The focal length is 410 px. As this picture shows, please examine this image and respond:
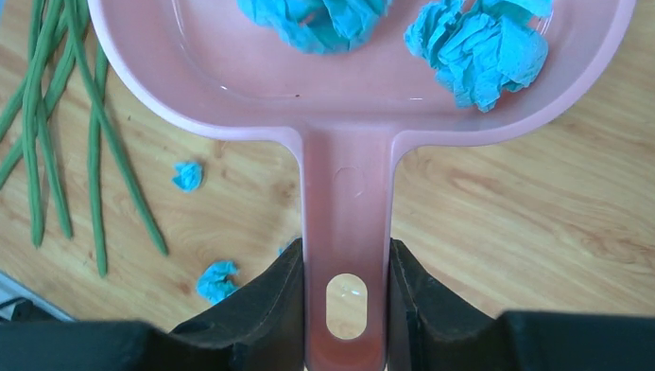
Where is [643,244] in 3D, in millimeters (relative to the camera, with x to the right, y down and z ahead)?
(274, 51, 335)

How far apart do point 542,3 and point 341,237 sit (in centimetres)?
8.6

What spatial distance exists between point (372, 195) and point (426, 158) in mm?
278

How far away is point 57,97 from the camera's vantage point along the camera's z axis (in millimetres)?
484

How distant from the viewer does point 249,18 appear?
0.422 ft

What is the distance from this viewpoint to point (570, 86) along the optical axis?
0.326ft

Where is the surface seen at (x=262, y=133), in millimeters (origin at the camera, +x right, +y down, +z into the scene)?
(-18, -14, 112)

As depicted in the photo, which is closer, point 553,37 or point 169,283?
point 553,37

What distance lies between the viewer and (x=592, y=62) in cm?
9.7

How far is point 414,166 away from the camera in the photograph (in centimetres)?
38.3

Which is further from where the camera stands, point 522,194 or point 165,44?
point 522,194

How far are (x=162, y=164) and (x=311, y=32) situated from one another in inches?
14.90

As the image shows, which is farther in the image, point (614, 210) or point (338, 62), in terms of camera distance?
point (614, 210)

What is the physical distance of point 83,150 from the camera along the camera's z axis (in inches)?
19.11

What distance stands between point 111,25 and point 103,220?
43.5 centimetres

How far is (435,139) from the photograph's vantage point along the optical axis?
4.25 inches

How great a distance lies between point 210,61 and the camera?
0.132 meters

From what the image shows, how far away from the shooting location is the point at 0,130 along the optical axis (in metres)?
0.507

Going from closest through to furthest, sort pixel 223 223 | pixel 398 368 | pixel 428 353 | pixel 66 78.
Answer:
pixel 428 353, pixel 398 368, pixel 223 223, pixel 66 78

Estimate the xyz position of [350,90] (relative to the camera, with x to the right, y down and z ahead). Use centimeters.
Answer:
(0.7, -3.0, 12.9)

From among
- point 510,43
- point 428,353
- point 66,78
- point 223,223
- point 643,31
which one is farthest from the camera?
point 66,78

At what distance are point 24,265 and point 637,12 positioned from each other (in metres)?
0.715

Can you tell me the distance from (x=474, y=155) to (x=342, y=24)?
0.278 m
